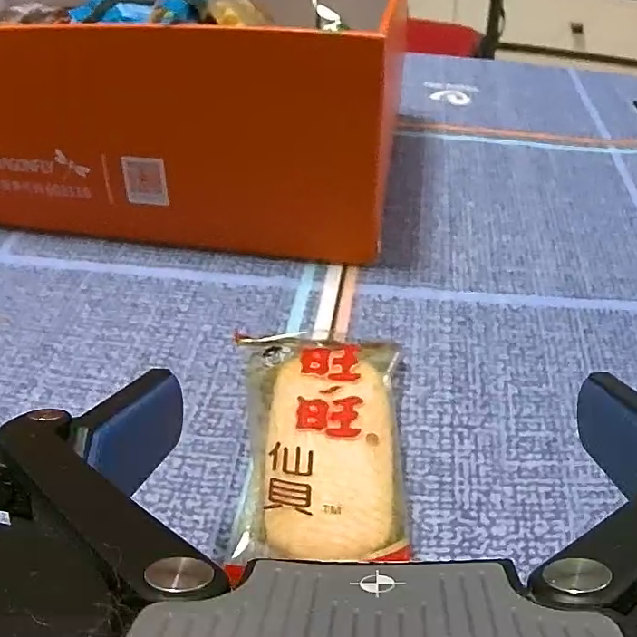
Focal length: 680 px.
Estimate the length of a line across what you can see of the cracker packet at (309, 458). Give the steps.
Real size ~ 4.1 cm
Edge pixels: (251, 458), (400, 458)
Size in the image = 400 - 251 = 149 px
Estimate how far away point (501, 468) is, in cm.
20.0
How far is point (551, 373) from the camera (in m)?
0.237
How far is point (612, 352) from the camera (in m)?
0.247
